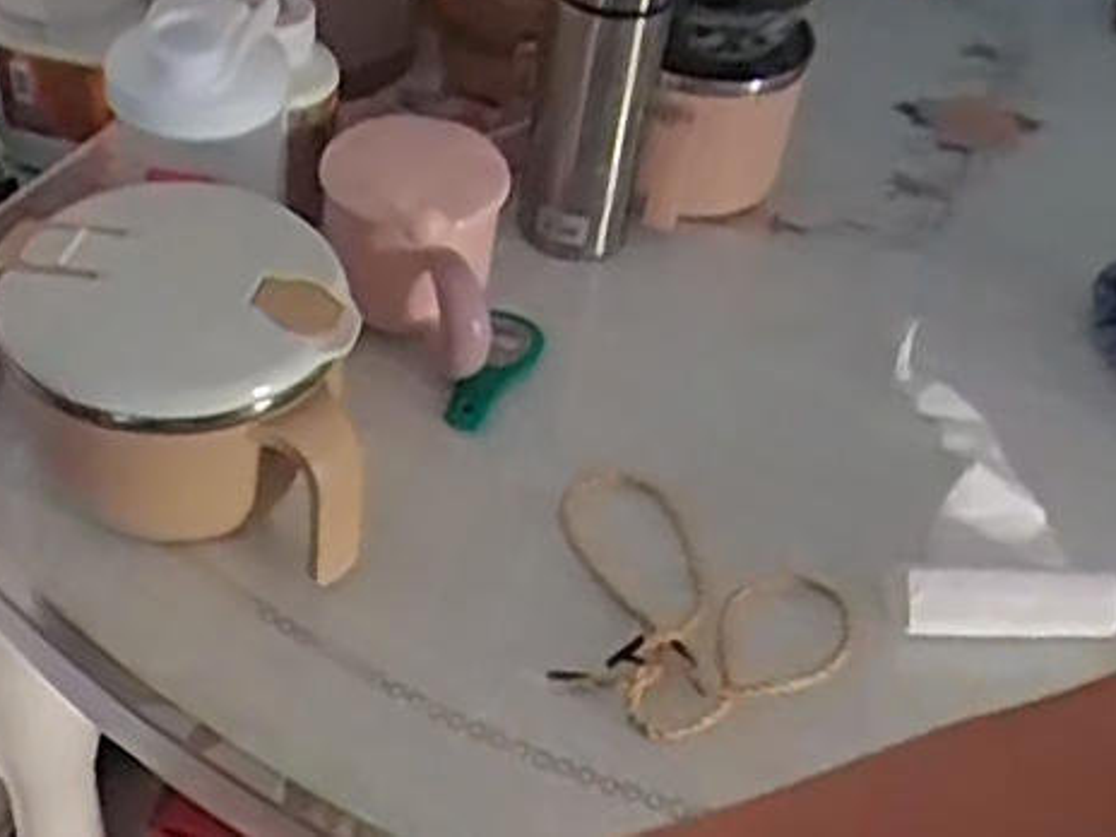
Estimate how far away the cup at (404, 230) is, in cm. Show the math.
Edge pixels: (450, 121), (451, 379)
Actual span ≈ 14.1 cm
Span in pixels = sqrt((451 - 450)^2 + (379 - 121)^2) = 258 px
Focal length ≈ 1500 px
Distance = focal length * actual span / span in pixels = 1500 * 14.1 / 258 = 82.0 cm
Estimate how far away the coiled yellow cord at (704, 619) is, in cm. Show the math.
Edge pixels: (559, 501), (841, 667)
Actual span ≈ 14.8 cm
Span in pixels = sqrt((841 - 559)^2 + (667 - 501)^2) = 327 px
Distance = focal length * actual span / span in pixels = 1500 * 14.8 / 327 = 67.9 cm
